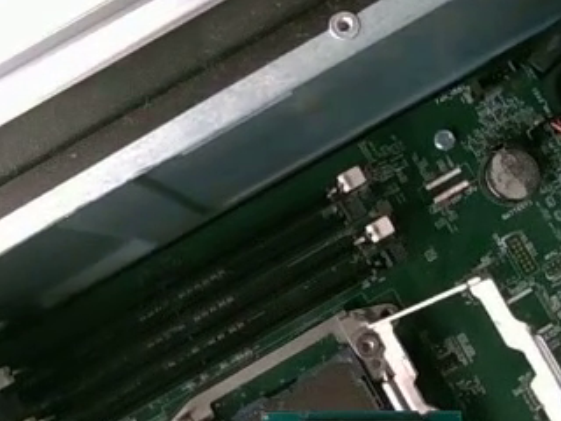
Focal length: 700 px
### Guess how far the cpu cover at pixel <518, 344> is from the lens.
[A] 9.6 cm
[B] 13.9 cm
[C] 6.6 cm
[D] 20.1 cm
D

### How do point <135, 134> and point <319, 279> compare, which is closer to the camera?
[A] point <135, 134>
[B] point <319, 279>
A

### Out of point <190, 413> and point <176, 130>, which one is the farther away?
[A] point <176, 130>
[B] point <190, 413>
B

### Distance of point <207, 349> from the lens?
[A] 25.8 cm
[B] 12.2 cm
A

### What's the distance between the cpu cover at pixel <518, 344> and point <176, 130>?
[A] 13.4 cm
[B] 7.0 cm
[C] 3.6 cm
[D] 25.6 cm
A

### Compute the depth of point <449, 249> in camera coordinates.
[A] 44.0 cm
[B] 128.1 cm
[C] 25.8 cm
[D] 75.1 cm
C

